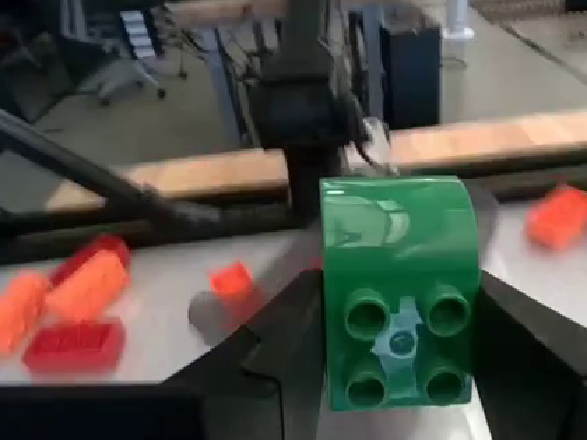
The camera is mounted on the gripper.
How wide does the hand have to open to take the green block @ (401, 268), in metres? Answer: 0.031m
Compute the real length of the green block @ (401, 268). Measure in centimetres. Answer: 4.7cm
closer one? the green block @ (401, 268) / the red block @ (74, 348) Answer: the green block
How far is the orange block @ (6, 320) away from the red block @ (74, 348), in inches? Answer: 2.9in
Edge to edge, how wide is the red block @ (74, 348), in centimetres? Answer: 3.6cm
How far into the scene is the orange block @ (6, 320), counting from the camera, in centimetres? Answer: 35.5cm
